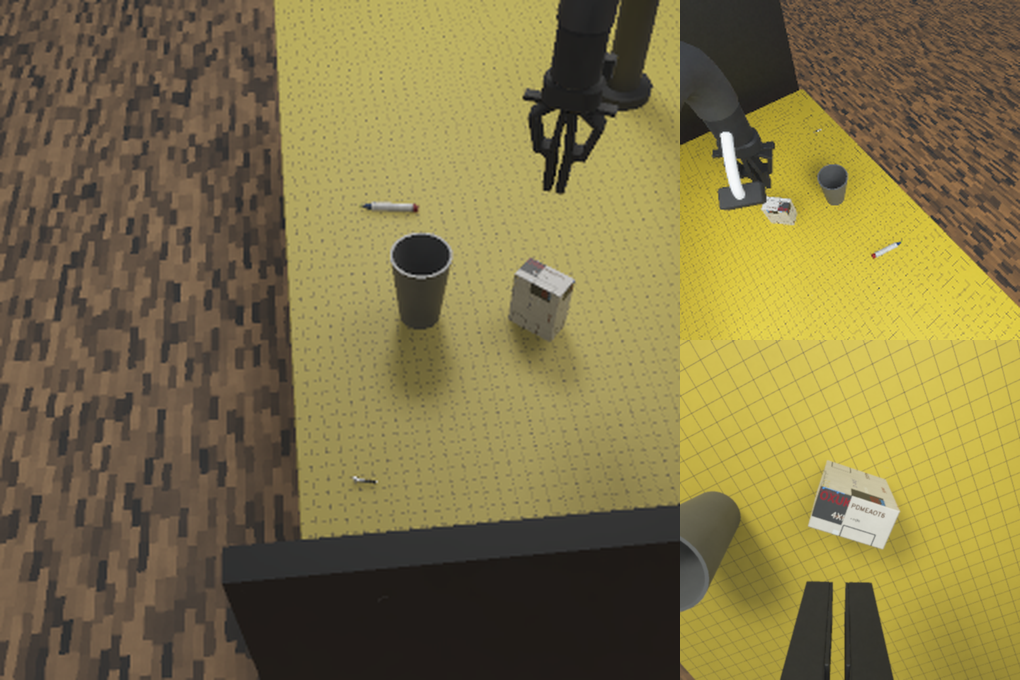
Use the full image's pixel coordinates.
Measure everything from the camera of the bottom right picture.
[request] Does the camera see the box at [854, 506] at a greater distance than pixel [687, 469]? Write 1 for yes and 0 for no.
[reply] 0
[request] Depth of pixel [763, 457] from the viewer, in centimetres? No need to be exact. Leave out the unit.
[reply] 30
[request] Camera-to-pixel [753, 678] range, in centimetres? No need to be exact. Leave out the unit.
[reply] 41
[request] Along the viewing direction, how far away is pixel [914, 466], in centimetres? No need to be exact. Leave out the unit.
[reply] 30
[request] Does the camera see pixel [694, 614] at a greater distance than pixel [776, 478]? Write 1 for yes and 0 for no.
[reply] 1
